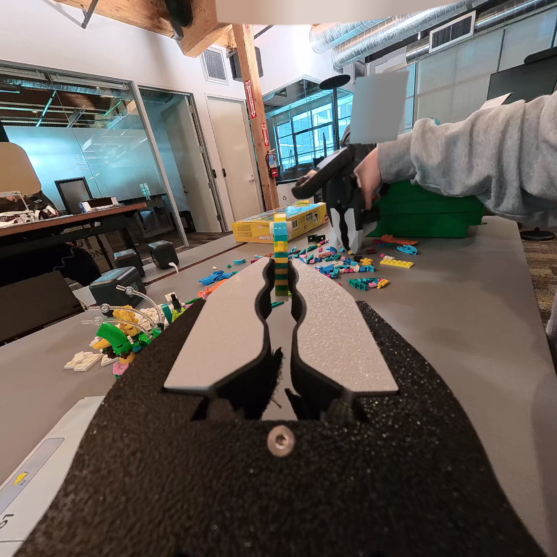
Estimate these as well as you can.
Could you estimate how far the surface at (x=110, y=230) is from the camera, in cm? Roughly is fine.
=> About 151 cm from the camera.
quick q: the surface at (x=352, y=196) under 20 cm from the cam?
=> no
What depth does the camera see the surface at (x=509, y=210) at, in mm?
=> 323 mm, roughly.
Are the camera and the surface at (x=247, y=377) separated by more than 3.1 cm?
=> yes
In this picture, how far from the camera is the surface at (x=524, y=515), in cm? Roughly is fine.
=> The depth is 11 cm.
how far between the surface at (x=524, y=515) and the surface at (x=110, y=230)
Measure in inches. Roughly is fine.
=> About 74 in.
